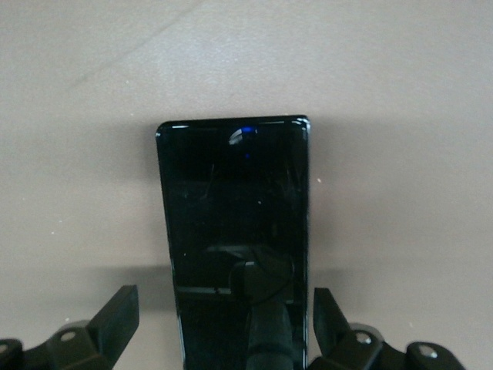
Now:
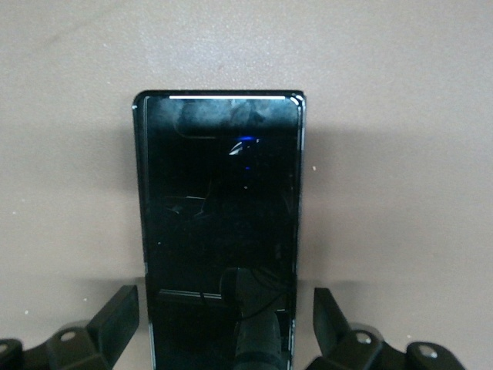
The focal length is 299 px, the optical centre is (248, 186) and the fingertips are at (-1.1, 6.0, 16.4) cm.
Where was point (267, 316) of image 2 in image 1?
[276, 307]
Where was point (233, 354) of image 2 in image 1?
[247, 346]
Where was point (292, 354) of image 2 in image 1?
[306, 343]
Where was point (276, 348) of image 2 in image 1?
[287, 338]
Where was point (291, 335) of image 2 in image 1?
[304, 324]
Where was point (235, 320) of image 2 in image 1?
[247, 311]
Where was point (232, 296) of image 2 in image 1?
[241, 291]
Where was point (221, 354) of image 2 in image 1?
[237, 345]
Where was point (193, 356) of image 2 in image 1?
[215, 349]
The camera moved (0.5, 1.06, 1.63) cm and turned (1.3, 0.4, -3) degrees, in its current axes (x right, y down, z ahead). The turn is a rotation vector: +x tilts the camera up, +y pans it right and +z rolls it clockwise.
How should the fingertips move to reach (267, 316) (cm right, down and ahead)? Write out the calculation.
Same point in image 1: (276, 307)
Lens distortion: small
Corrected for the turn = (276, 307) rotated by (-1.3, -0.4, 3) degrees = (268, 316)
Parallax in x = 268 - 267 = 1 px, too small to triangulate
Depth by eye ≈ 14.4 cm
Right of the camera = (x - centre x) * depth / focal length = (267 - 248) * 14.4 / 299 = 0.9 cm
Down from the camera = (y - centre y) * depth / focal length = (316 - 186) * 14.4 / 299 = 6.3 cm
Offset = (right, down, depth) - fingertips = (0.9, 6.3, 14.4) - (-1.1, 6.0, 16.4) = (2.0, 0.3, -2.0) cm
Would closing now pinch that exact spot? yes
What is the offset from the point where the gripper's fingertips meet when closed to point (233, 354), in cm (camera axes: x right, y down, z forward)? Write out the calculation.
Same point in image 1: (247, 346)
Lens distortion: small
Corrected for the turn = (247, 346) rotated by (-1.3, -0.4, 3) degrees = (236, 355)
Parallax in x = 236 - 233 = 3 px, too small to triangulate
Depth by eye ≈ 14.8 cm
Right of the camera = (x - centre x) * depth / focal length = (233 - 248) * 14.8 / 299 = -0.7 cm
Down from the camera = (y - centre y) * depth / focal length = (354 - 186) * 14.8 / 299 = 8.3 cm
Offset = (right, down, depth) - fingertips = (-0.7, 8.3, 14.8) - (-1.1, 6.0, 16.4) = (0.4, 2.3, -1.6) cm
Would closing now pinch that exact spot? no
